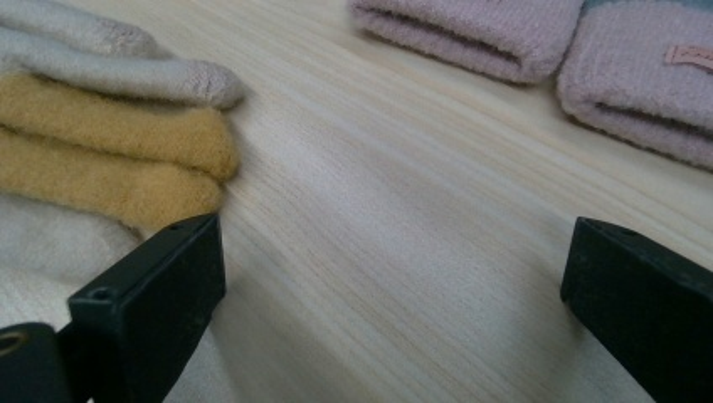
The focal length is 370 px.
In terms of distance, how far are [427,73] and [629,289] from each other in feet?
0.317

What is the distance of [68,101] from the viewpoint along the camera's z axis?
0.101 metres

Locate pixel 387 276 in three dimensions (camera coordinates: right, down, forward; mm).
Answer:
(9, 21, 101)

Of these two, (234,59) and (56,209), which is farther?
(234,59)

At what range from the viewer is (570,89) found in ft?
0.378

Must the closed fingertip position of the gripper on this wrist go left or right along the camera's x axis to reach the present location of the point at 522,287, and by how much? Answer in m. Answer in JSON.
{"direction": "right", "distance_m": 0.036}

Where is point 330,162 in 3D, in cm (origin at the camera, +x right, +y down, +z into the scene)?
(-0.8, -1.3, 11.8)

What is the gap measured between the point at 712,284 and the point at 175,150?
0.119 m

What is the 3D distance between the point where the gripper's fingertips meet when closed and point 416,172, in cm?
1.9

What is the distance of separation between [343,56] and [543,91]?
7.5cm

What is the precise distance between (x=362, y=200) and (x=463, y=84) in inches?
2.37

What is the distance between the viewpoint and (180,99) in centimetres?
11.3

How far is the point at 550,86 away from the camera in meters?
0.132

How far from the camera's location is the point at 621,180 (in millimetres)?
114

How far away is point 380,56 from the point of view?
14.0cm

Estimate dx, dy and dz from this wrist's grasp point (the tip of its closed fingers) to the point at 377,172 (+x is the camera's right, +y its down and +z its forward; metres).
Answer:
(-0.002, -0.016, 0.003)

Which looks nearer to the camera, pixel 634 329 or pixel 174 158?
pixel 634 329

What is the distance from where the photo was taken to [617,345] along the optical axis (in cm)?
7.0

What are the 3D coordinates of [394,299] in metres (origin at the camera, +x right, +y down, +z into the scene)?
(0.010, 0.026, 0.098)

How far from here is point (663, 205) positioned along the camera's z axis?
0.361 feet

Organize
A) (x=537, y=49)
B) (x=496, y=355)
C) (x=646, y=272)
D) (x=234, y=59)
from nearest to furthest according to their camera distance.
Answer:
(x=646, y=272)
(x=496, y=355)
(x=537, y=49)
(x=234, y=59)

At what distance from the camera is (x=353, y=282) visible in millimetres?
100

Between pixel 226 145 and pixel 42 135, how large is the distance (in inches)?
1.88

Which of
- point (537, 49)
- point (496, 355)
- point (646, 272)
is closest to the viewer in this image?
point (646, 272)

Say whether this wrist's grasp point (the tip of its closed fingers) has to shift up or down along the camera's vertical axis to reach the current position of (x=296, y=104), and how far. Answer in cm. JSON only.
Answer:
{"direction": "up", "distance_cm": 4.0}

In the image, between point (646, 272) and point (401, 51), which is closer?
point (646, 272)

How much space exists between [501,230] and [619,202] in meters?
0.039
